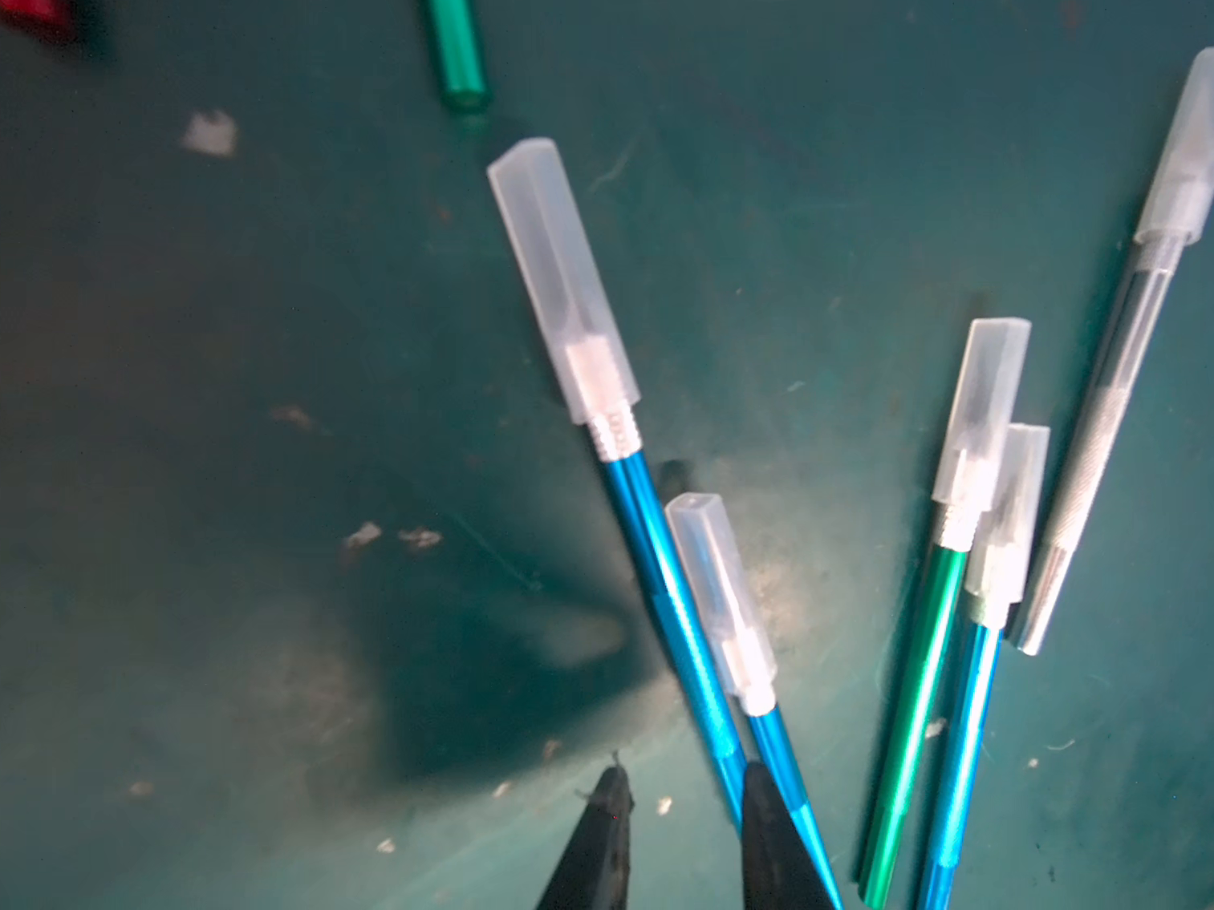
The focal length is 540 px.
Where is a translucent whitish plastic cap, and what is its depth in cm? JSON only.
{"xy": [530, 186], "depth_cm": 8.7}
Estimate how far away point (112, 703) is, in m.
0.085
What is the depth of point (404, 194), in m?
0.084
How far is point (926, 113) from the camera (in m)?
0.109
